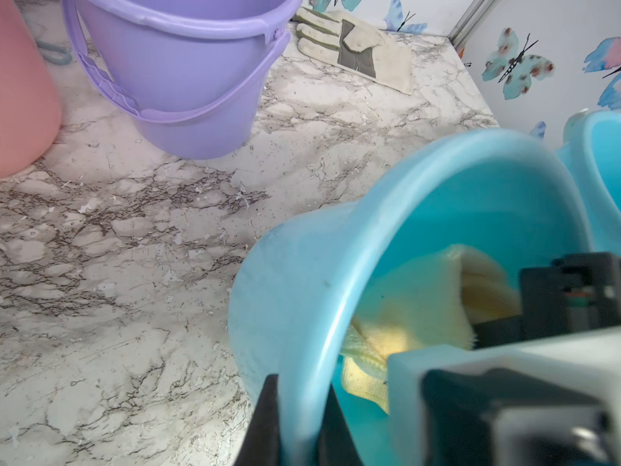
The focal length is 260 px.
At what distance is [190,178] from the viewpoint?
31.5 centimetres

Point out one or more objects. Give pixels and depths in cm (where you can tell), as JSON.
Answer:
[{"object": "small teal bucket", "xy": [290, 282]}, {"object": "marble tabletop", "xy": [116, 262], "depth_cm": 25.6}]

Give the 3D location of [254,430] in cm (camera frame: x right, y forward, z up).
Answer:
(-1.5, 6.8, -4.9)

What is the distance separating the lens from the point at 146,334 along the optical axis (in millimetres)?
244

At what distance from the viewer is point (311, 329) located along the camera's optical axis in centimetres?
6.4

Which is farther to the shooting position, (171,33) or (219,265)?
(219,265)

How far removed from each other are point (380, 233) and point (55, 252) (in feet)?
1.053

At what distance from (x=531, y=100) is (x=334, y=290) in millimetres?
763

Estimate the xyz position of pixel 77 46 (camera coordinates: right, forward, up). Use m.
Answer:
(-0.205, 0.217, 0.153)

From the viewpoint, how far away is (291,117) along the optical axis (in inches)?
16.03

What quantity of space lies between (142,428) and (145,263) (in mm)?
144

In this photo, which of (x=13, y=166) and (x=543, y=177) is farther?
(x=13, y=166)

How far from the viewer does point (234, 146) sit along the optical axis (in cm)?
33.2

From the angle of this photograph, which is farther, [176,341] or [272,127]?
[272,127]

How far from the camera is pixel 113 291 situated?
0.247 metres

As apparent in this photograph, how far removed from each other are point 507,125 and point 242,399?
758 millimetres

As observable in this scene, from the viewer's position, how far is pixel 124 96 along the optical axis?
23.0 cm

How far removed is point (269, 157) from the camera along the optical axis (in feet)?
1.203
